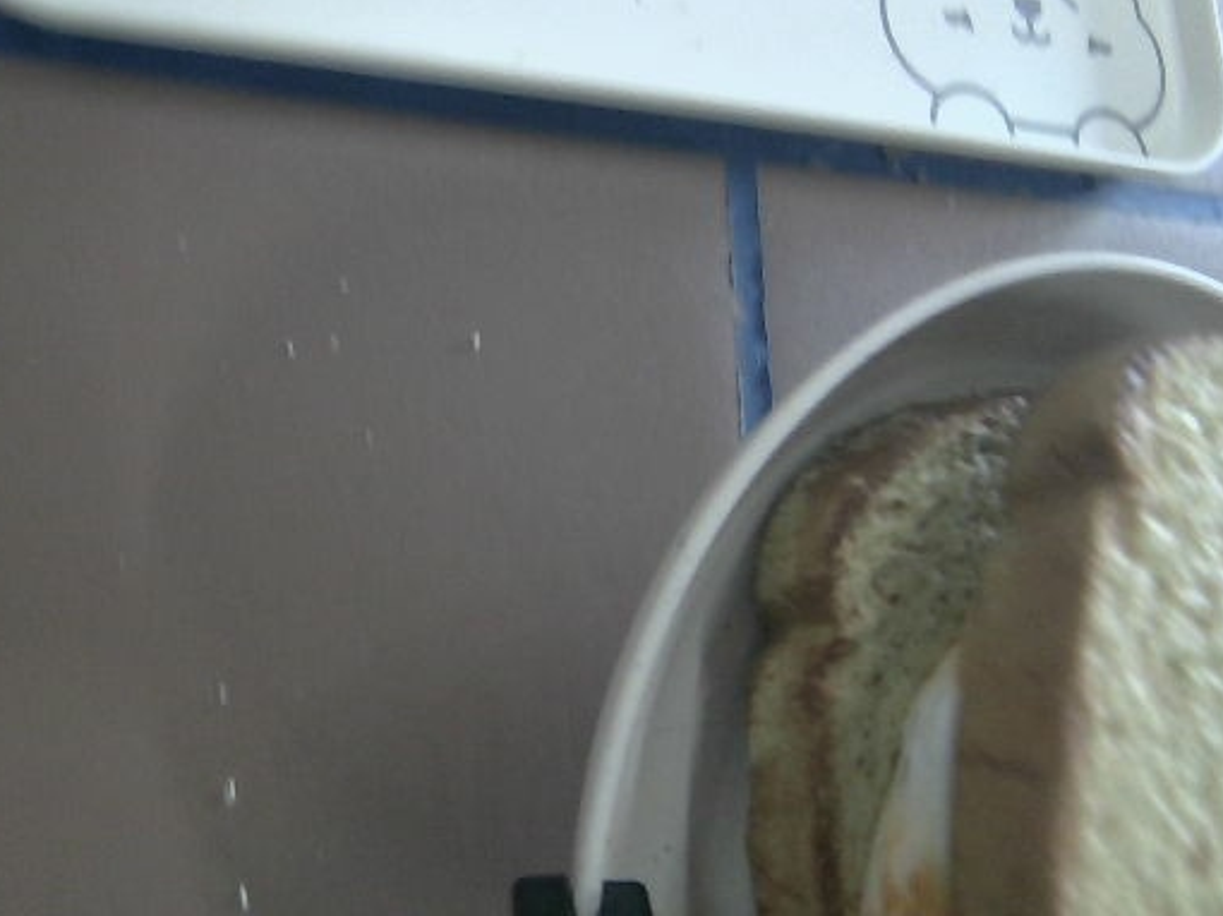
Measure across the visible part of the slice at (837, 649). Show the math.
Physical size ≈ 8.1 cm
Edges: (753, 871), (930, 405)
Size in the image = √((930 − 753)² + (871 − 405)²) = 498 px
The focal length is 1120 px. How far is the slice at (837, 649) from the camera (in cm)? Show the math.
Distance = focal length × physical size / size in the image = 1120 × 8.1 / 498 = 18.2 cm
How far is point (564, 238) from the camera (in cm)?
27.8
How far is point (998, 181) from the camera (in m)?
0.33
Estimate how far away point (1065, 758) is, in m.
0.14
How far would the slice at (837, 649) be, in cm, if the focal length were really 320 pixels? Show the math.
Distance = focal length × physical size / size in the image = 320 × 8.1 / 498 = 5.2 cm
